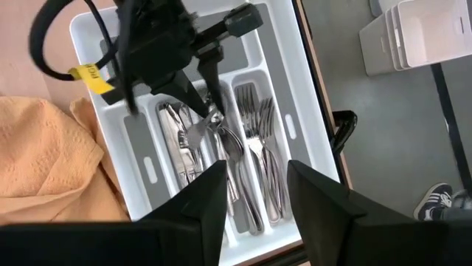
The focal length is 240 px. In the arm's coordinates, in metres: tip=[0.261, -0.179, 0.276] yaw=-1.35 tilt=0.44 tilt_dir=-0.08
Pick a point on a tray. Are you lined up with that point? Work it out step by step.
Tray: at (96, 44)
Going straight down, the gripper lands at: (217, 156)
Error right in the image ≈ -0.177 m
Error up in the image ≈ 0.160 m
Image right, in the arm's axes = (cos(yaw), sin(yaw)) = (cos(-1.35), sin(-1.35)) = (0.219, -0.976)
Image up, in the arm's axes = (-sin(yaw), cos(yaw)) = (0.976, 0.219)
Move = error right * image right + error up * image up = -0.177 * (0.219, -0.976) + 0.160 * (0.976, 0.219) = (0.117, 0.208) m
Goal = tip + move = (0.261, -0.179) + (0.117, 0.208) = (0.378, 0.029) m
Distance to move = sqrt(0.117^2 + 0.208^2) = 0.239 m
Lined up (within 0.02 m)? 0.239 >= 0.02, so no
